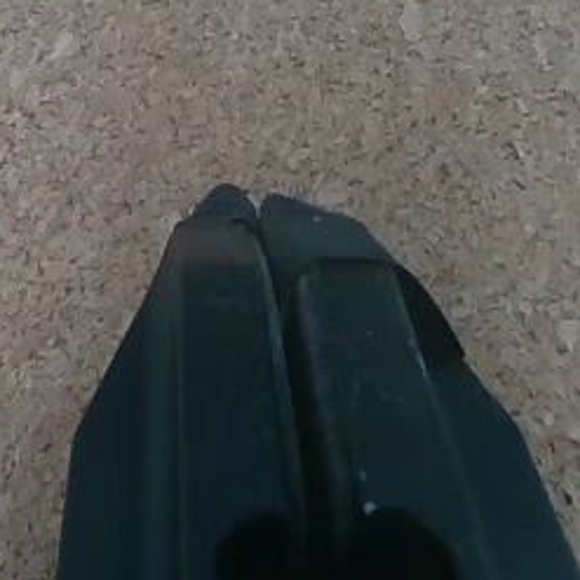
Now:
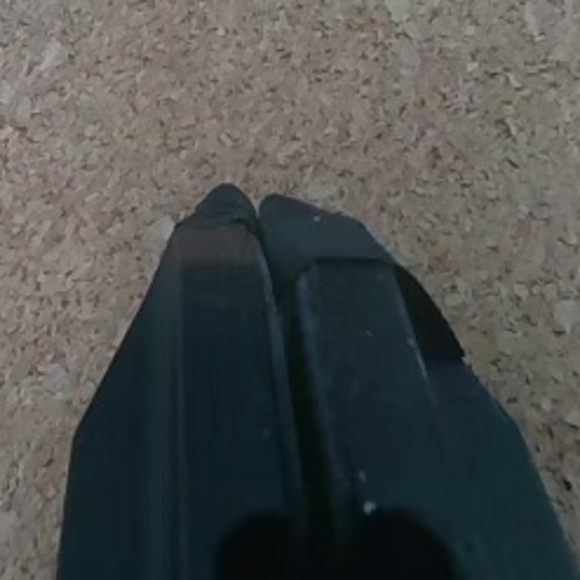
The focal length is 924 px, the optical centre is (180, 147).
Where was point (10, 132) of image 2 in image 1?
[18, 117]
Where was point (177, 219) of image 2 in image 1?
[183, 215]
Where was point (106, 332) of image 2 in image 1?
[110, 321]
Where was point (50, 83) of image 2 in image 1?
[60, 72]
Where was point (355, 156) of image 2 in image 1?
[366, 166]
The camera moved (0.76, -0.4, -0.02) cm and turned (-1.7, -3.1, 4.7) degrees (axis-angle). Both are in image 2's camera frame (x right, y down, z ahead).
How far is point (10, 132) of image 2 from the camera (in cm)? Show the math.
Same point in image 1: (18, 117)
Lens distortion: small
Without the rotation = (18, 117) rotated by (1.7, 3.1, -4.7) degrees = (66, 101)
Shift in x = 66 − 10 = 56 px
Pixels from centre = 66 − 180 = -114 px
Depth = (focal length × move right − pixels from centre × move ahead) ÷ shift = (924 × 0.76 − (-114) × (-0.02)) ÷ 56 = (702.24 − 2.28) ÷ 56 = 699.96 ÷ 56 = 12.5 cm
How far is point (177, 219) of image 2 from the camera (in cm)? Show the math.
Same point in image 1: (183, 215)
Lens distortion: small
Without the rotation = (183, 215) rotated by (1.7, 3.1, -4.7) degrees = (237, 185)
Shift in x = 237 − 177 = 60 px
Pixels from centre = 237 − 180 = 57 px
Depth = (focal length × move right − pixels from centre × move ahead) ÷ shift = (924 × 0.76 − 57 × (-0.02)) ÷ 60 = (702.24 − (-1.14)) ÷ 60 = 703.38 ÷ 60 = 11.7 cm
